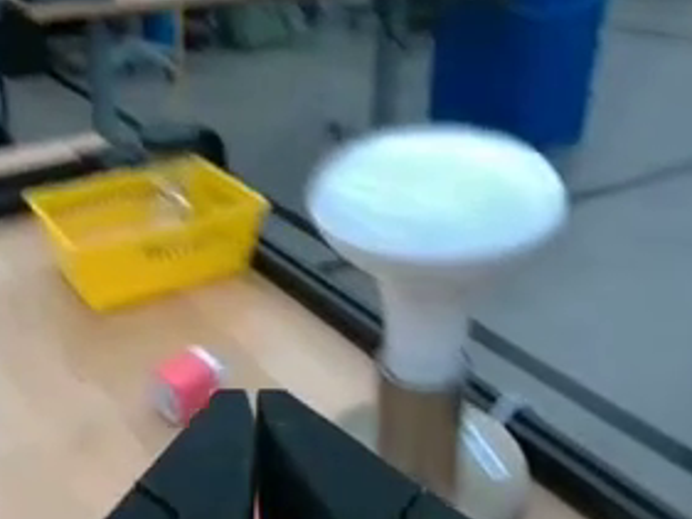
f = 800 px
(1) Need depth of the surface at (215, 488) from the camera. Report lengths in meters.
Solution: Around 0.072 m
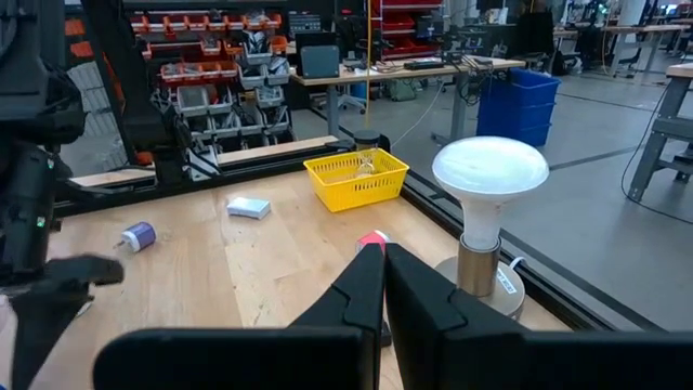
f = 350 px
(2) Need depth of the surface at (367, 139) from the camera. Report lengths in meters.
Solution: Around 0.622 m
